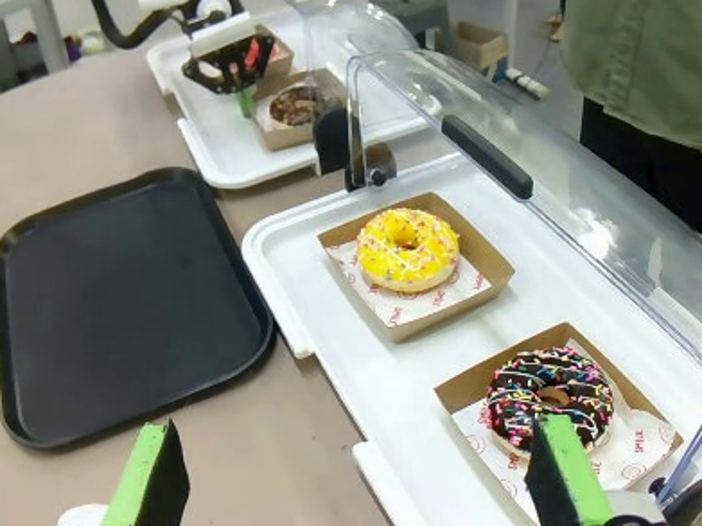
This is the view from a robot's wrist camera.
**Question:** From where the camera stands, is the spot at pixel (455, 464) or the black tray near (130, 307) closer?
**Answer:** The spot at pixel (455, 464).

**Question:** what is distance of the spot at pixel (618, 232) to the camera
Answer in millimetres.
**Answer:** Approx. 353 millimetres.

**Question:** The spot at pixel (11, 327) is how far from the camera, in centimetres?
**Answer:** Approx. 59.7 centimetres.

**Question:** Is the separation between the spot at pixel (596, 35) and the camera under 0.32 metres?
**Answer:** No.

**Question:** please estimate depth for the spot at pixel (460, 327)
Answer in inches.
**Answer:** Approx. 21.1 inches.

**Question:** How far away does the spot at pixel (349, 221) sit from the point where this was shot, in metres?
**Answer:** Approx. 0.643 metres.

